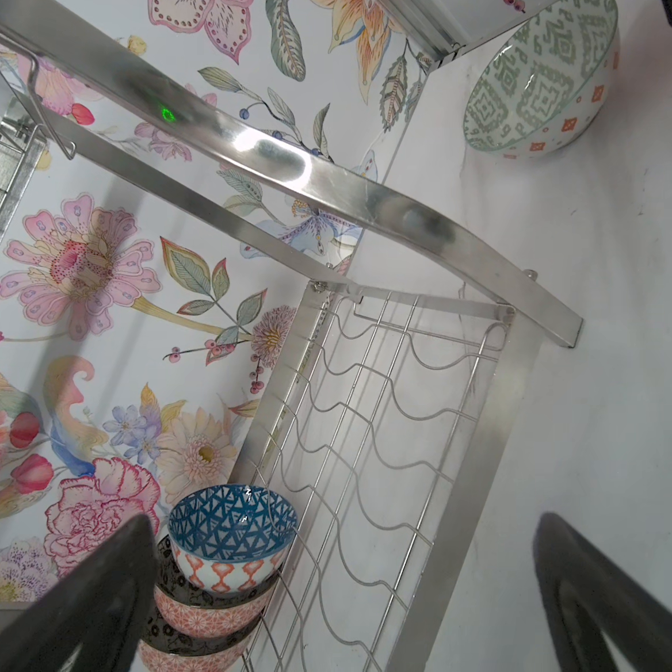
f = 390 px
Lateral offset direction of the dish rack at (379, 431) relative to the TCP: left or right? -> Right
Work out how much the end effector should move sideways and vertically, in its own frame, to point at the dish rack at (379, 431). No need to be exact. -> 1 in right; 6 in down
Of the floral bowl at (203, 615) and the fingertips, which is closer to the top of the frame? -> The fingertips
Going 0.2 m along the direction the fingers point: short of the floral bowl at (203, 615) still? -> No
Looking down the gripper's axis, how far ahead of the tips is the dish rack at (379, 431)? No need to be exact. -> 8 in
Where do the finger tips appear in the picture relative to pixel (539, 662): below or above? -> Above
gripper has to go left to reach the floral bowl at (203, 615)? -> Yes
